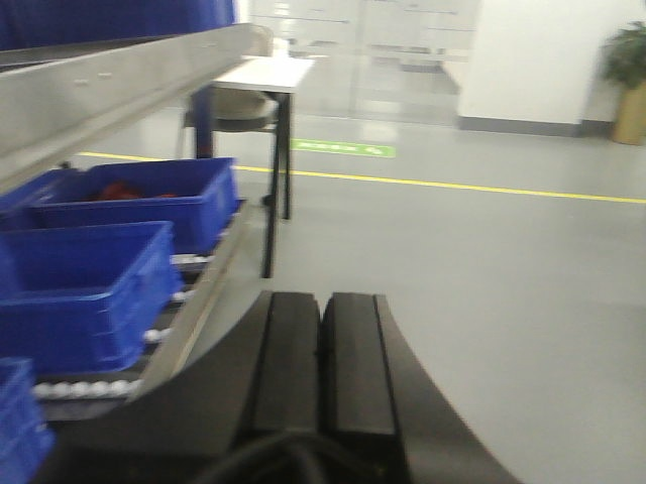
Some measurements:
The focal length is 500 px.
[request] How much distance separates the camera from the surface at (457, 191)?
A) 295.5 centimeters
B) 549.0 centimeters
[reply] A) 295.5 centimeters
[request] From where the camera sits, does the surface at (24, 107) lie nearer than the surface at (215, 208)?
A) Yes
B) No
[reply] A) Yes
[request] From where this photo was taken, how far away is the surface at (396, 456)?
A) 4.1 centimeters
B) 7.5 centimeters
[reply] B) 7.5 centimeters
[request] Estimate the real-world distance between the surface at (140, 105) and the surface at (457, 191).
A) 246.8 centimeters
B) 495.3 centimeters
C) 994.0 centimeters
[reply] A) 246.8 centimeters
